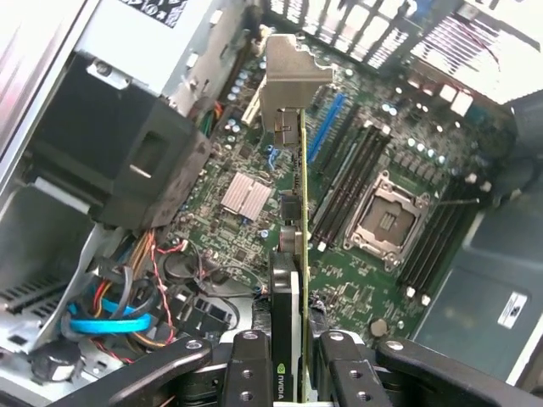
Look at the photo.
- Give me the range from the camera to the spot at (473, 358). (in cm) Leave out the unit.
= 29.4
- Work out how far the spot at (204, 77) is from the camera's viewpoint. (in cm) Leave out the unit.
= 30.8
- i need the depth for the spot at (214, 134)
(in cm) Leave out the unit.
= 36.3
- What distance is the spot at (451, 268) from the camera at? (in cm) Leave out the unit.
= 38.6
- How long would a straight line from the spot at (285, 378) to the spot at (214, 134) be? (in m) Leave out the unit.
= 0.286
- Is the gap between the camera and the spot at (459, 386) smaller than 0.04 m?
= no
